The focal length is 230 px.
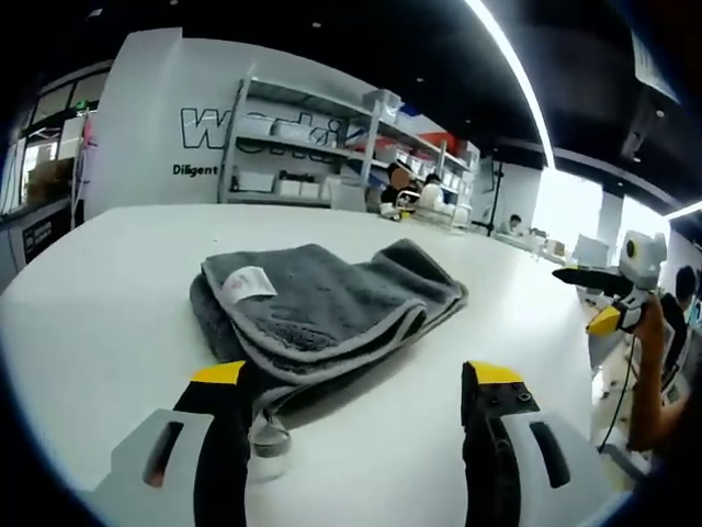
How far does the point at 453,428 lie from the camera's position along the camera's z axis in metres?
0.120

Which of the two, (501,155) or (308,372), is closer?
(308,372)

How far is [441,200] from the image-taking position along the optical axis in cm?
129.1

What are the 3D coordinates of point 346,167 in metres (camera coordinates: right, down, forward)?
(-0.128, -1.348, 3.076)

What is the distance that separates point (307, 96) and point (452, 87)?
2.175 metres

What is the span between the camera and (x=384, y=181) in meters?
3.510

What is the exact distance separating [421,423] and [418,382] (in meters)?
0.042

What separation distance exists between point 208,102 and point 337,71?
1.773m

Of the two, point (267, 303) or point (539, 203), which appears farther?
point (539, 203)

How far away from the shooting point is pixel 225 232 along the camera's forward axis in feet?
1.521

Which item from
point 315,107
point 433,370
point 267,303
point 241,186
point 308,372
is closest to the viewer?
point 308,372

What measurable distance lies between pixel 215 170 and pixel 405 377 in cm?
268.0

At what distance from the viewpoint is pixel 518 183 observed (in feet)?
15.331

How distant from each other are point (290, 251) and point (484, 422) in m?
0.227

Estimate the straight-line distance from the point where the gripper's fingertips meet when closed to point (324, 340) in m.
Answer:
0.021

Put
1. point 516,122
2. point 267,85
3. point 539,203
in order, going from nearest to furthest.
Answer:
1. point 267,85
2. point 516,122
3. point 539,203

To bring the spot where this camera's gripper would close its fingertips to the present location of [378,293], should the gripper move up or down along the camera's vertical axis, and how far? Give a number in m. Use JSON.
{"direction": "up", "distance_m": 0.025}

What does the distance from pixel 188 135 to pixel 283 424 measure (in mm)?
2737

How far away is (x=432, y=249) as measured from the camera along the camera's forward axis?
26.87 inches

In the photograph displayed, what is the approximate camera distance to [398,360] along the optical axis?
0.620 feet

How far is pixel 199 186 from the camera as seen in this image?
78.58 inches

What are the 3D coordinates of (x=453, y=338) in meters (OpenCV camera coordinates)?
(0.110, 0.084, 0.235)

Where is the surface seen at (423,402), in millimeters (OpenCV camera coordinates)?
(51, 102, 144)

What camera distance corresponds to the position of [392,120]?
261.5 cm

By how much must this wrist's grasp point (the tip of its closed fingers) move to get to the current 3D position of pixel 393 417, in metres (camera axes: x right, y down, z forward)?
(0.028, 0.052, 0.005)

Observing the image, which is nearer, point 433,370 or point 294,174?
point 433,370

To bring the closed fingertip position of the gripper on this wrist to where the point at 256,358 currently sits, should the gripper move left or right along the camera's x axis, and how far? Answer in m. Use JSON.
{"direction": "left", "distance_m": 0.053}
